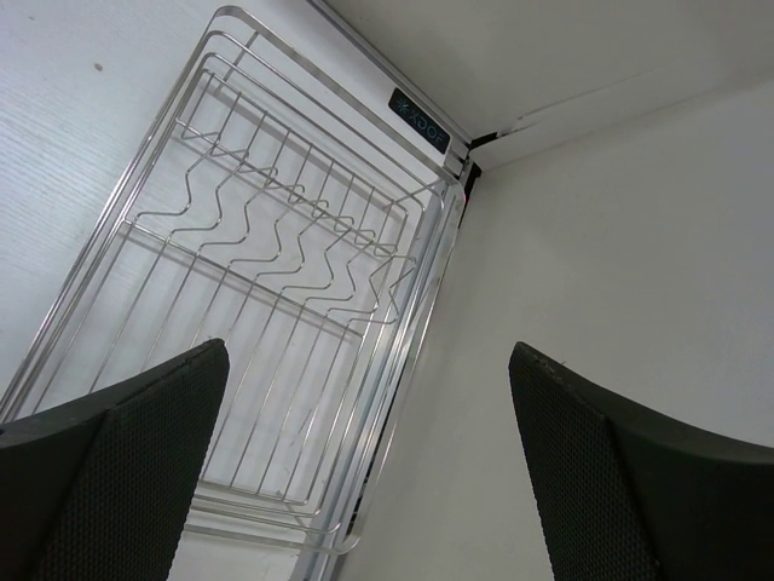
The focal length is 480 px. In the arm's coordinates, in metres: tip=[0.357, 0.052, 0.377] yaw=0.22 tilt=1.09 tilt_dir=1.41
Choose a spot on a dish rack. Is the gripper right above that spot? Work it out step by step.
Dish rack: at (275, 223)
Going straight down, the gripper lands at: (156, 338)
Error right in the picture: about 0.112 m
Error up in the picture: about 0.127 m
Picture right, in the arm's axes = (cos(yaw), sin(yaw)) = (cos(0.22), sin(0.22)) = (0.976, 0.218)
Picture up, in the arm's axes = (-sin(yaw), cos(yaw)) = (-0.218, 0.976)
Move = error right * picture right + error up * picture up = 0.112 * (0.976, 0.218) + 0.127 * (-0.218, 0.976) = (0.082, 0.148) m
Goal = tip + move = (0.357, 0.052) + (0.082, 0.148) = (0.439, 0.200) m
Distance to move = sqrt(0.082^2 + 0.148^2) = 0.169 m
Lined up (within 0.02 m)? 0.169 >= 0.02, so no
